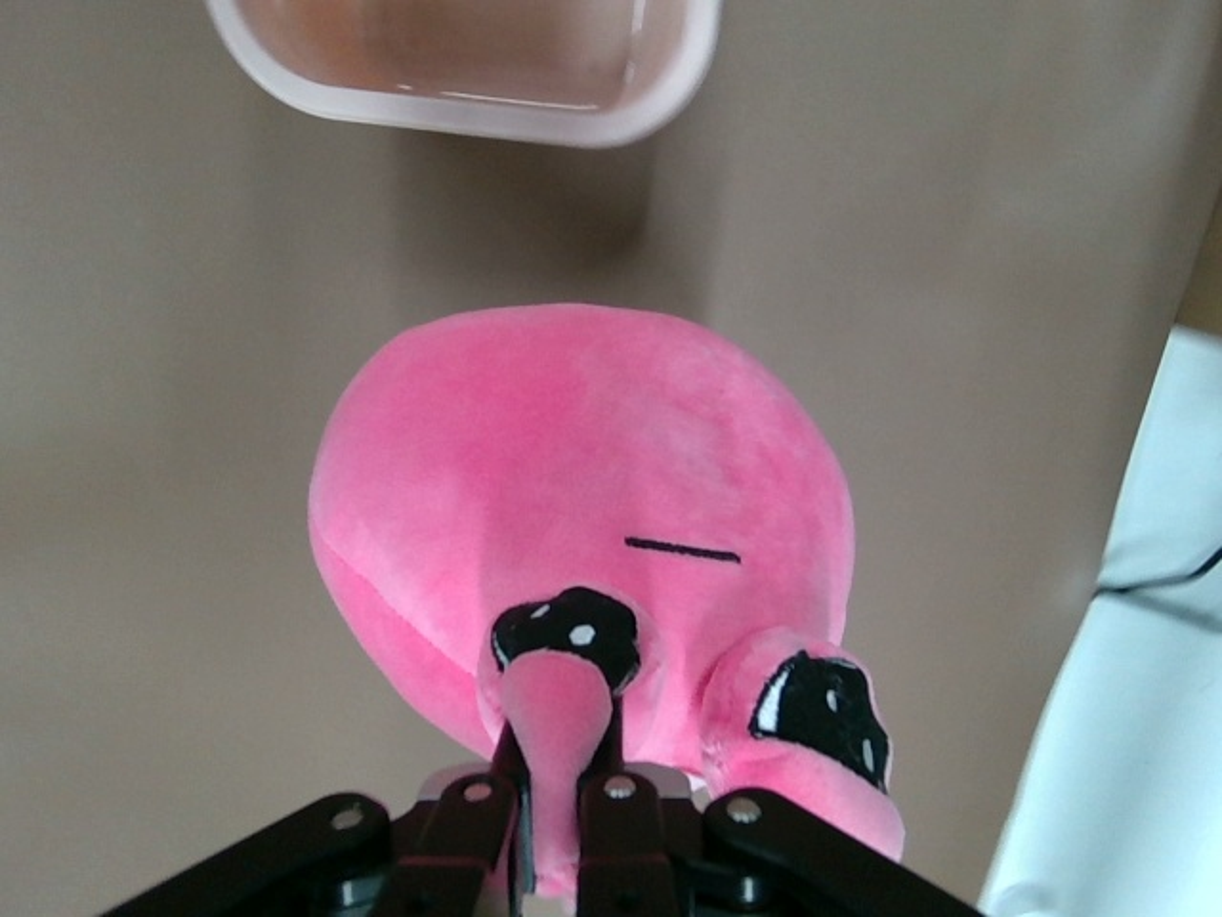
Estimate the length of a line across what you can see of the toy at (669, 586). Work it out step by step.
Real span: about 14.8 cm
Edges: (355, 635), (851, 558)
Apparent span = sqrt((851 - 355)^2 + (635 - 558)^2) = 502 px
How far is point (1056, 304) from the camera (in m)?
0.524
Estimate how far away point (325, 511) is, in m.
0.213
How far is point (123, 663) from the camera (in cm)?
59.9
